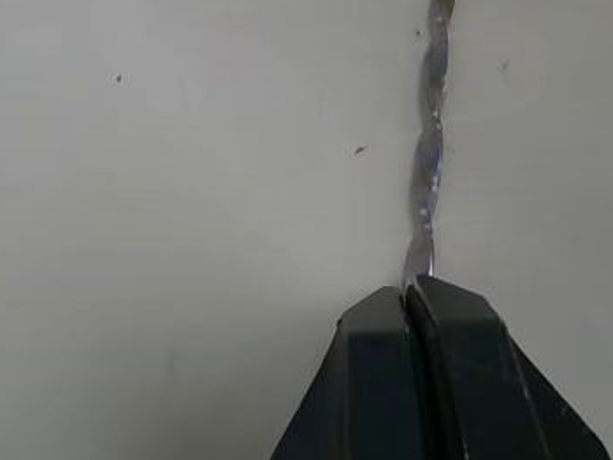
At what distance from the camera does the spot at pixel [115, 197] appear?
About 12.0 cm.
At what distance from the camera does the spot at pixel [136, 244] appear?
About 11.5 cm.
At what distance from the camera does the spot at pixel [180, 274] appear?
About 11.2 cm.
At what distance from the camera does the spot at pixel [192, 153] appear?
About 12.3 cm.
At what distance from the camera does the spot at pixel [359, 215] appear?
About 11.5 cm.
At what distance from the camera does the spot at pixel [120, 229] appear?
About 11.7 cm.
